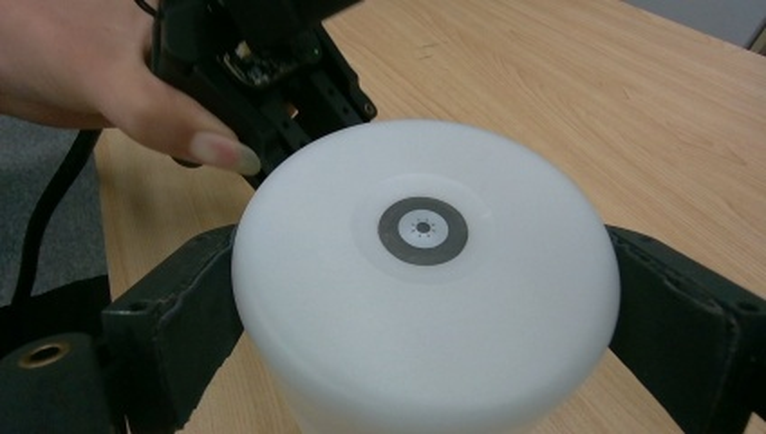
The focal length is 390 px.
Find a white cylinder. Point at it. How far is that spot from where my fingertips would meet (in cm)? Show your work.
Where the fingertips would meet: pixel (413, 239), depth: about 11.2 cm
White cylinder: pixel (427, 279), depth: about 7.1 cm
Ahead = object depth - fingertip depth = 7.1 - 11.2 = -4.1 cm
Right of the fingertips: about -0.1 cm
Down from the fingertips: about 0.5 cm
Distance = sqrt(ahead^2 + right^2 + down^2) = sqrt((-4.1)^2 + (-0.1)^2 + 0.5^2) = 4.1 cm
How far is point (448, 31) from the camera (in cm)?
42.9
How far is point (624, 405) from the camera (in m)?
0.17
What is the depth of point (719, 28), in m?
1.28
